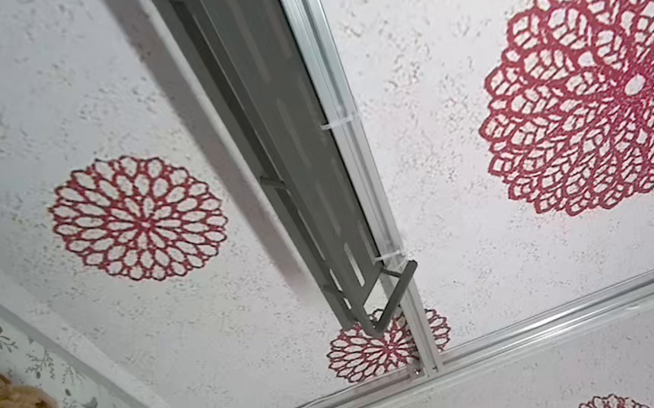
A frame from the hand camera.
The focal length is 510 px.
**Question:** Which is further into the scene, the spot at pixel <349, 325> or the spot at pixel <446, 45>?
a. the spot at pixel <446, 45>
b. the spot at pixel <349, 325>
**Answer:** b

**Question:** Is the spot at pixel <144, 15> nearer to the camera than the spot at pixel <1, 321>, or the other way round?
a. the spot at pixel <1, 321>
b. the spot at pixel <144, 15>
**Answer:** b

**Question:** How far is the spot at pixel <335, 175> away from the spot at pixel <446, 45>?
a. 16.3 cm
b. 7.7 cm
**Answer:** a

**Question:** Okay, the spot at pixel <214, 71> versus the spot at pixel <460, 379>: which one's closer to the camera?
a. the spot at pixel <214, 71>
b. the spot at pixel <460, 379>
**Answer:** a

